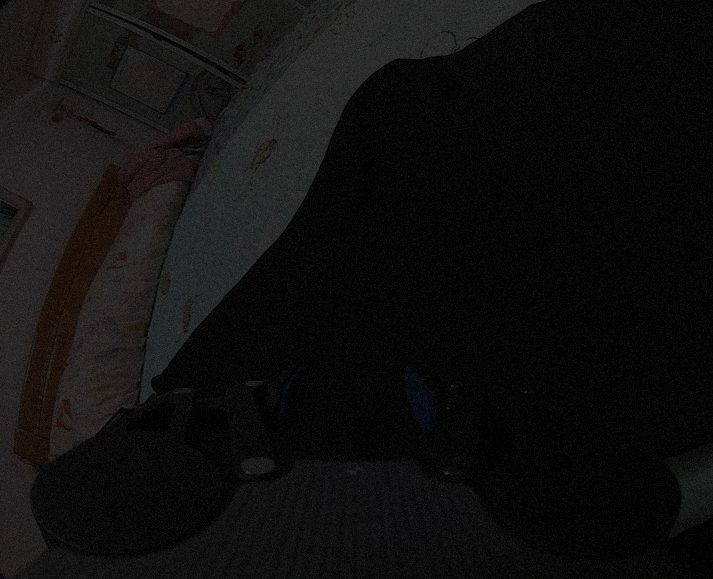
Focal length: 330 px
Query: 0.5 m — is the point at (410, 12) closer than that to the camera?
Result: yes
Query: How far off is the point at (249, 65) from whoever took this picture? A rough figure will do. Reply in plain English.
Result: I'd estimate 1.94 m.
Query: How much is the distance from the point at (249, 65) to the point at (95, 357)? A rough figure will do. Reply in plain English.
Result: Around 2.24 m, point to point.
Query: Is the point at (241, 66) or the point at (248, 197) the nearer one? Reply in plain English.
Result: The point at (248, 197) is closer.
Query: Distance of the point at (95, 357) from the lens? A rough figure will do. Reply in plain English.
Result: The depth is 0.75 m.
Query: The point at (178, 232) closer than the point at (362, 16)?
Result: no
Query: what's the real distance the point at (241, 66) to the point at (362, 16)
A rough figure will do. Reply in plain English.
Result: About 2.09 m, straight-line.
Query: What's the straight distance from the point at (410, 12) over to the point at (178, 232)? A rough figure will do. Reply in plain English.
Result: Approximately 0.96 m.
